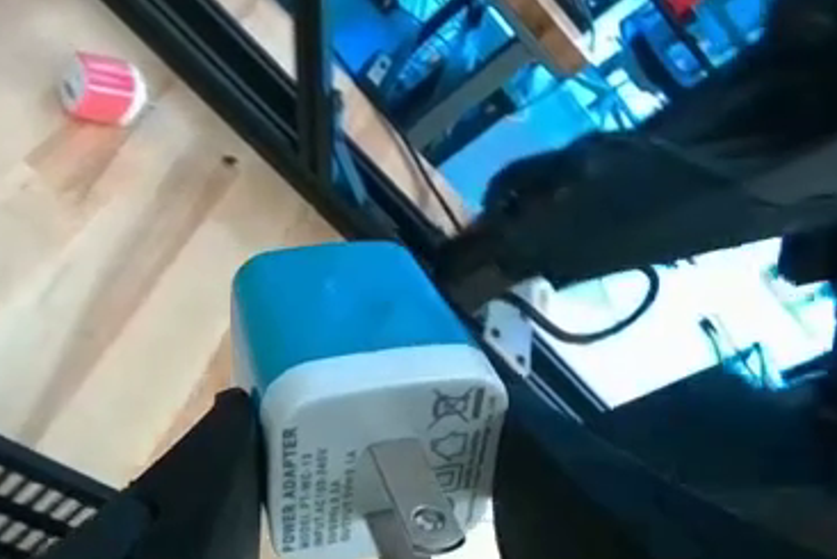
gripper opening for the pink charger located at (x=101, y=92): 1.7 in
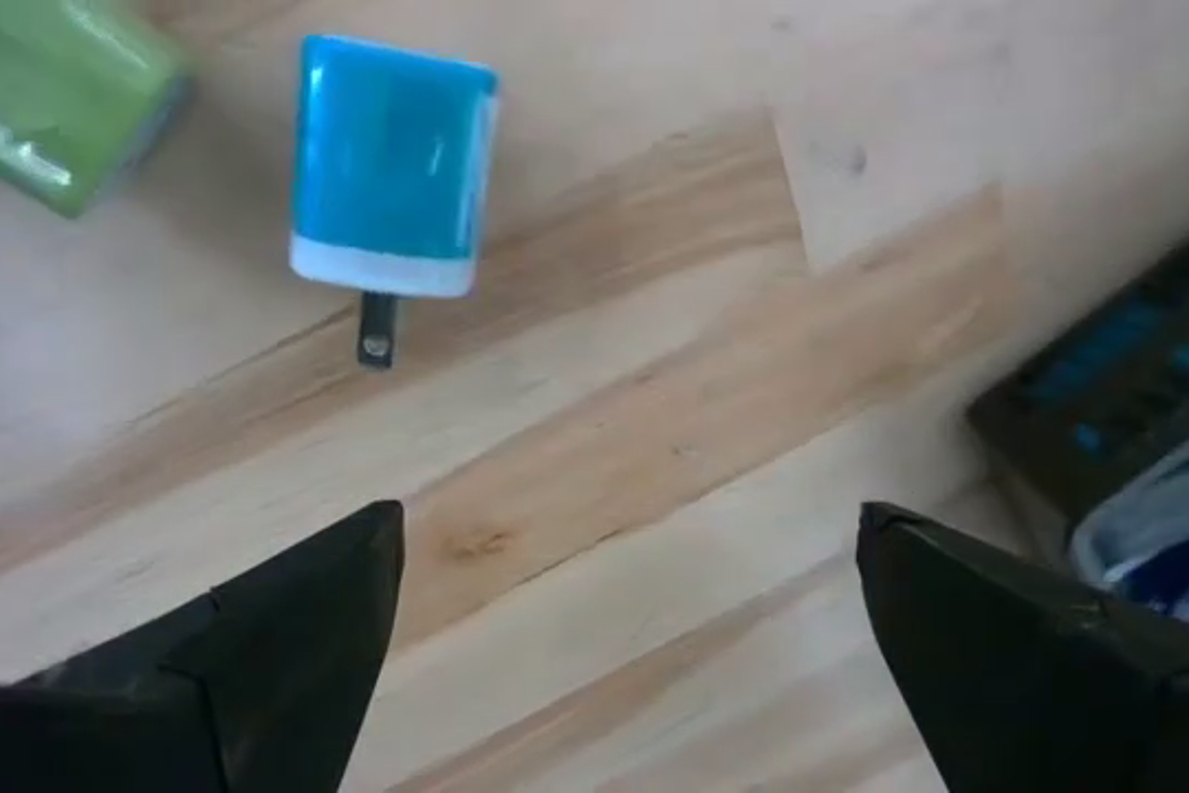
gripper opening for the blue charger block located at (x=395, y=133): 1.1 in
